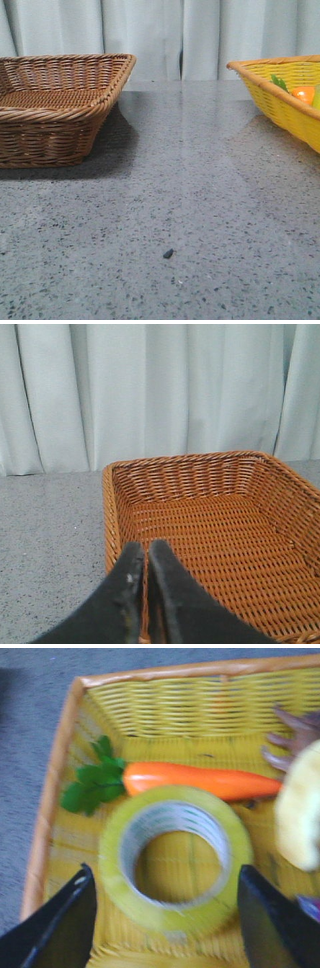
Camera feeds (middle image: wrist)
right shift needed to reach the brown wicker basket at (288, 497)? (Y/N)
Y.
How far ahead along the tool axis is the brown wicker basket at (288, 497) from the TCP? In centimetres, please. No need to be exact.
30cm.
